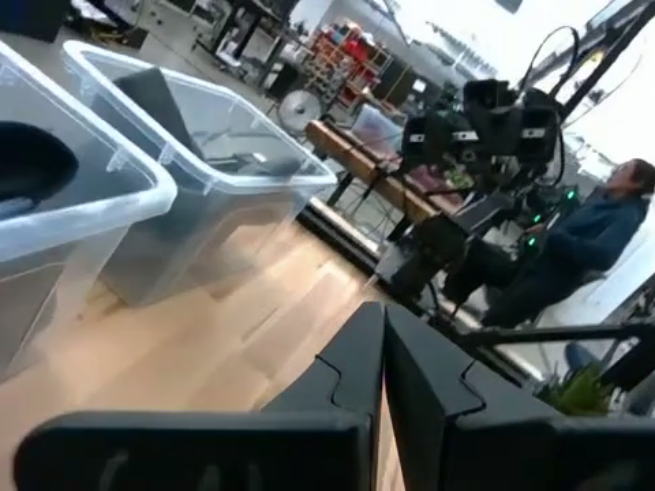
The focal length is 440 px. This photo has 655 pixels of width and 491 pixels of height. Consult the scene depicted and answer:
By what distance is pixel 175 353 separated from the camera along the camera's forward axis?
352 millimetres

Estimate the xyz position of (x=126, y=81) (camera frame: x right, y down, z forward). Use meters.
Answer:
(-0.178, -0.146, 0.400)

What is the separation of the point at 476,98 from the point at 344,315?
32.2 centimetres

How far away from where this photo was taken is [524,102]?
517 millimetres

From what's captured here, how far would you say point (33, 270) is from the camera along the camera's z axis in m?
0.222

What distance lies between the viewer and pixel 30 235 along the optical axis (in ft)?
0.601

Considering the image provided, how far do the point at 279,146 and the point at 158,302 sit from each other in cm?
25.3

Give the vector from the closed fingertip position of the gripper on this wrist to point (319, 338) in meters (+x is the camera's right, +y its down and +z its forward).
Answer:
(-0.023, 0.082, 0.375)

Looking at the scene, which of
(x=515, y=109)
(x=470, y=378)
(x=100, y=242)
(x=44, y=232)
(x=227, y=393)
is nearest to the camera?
(x=470, y=378)

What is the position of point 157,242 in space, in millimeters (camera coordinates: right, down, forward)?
(-133, -3, 354)

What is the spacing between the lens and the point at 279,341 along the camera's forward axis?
1.440 feet

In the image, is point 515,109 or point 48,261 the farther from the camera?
point 515,109

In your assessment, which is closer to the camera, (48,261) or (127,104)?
(48,261)

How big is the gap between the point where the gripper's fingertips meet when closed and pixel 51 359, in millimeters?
270

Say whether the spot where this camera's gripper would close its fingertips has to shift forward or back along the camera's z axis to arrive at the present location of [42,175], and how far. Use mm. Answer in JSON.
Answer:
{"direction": "forward", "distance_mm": 88}

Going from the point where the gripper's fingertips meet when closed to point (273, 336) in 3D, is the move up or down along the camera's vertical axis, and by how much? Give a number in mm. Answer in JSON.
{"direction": "down", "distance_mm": 70}

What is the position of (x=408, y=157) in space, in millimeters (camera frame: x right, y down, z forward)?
(108, -117, 583)

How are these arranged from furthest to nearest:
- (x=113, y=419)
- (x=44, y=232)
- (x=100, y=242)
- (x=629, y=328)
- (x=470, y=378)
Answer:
1. (x=629, y=328)
2. (x=100, y=242)
3. (x=44, y=232)
4. (x=470, y=378)
5. (x=113, y=419)

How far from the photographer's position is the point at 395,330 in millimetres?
90

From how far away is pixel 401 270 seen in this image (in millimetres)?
731

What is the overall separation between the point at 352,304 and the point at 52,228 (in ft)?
1.427

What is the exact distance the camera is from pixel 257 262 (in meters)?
0.538

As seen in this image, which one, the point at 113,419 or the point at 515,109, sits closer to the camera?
the point at 113,419

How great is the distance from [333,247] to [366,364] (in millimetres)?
640

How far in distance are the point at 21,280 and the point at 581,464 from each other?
0.250 metres

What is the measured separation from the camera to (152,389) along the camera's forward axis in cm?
31.4

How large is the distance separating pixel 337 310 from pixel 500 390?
1.634 ft
